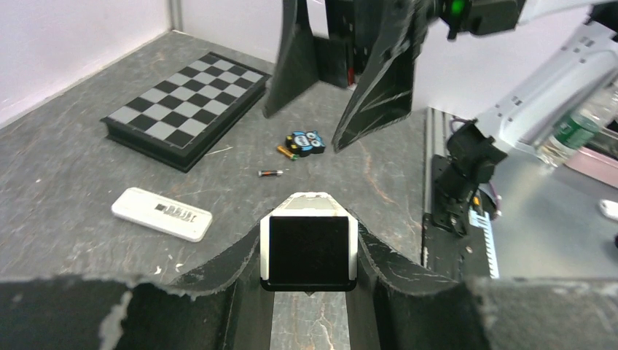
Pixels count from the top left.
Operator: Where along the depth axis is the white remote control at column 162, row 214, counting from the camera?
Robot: 43.2 centimetres.
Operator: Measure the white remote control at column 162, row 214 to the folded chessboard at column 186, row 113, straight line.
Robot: Roughly 20.9 centimetres in a straight line.
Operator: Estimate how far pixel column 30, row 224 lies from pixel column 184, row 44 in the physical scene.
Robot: Around 55.8 centimetres.
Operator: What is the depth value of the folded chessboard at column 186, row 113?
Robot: Roughly 56.0 centimetres.
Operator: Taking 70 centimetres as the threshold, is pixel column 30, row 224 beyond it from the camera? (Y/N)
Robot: N.
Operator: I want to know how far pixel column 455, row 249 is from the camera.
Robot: About 53.0 centimetres.
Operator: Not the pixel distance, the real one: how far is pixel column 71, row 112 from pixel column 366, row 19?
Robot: Roughly 55.7 centimetres.
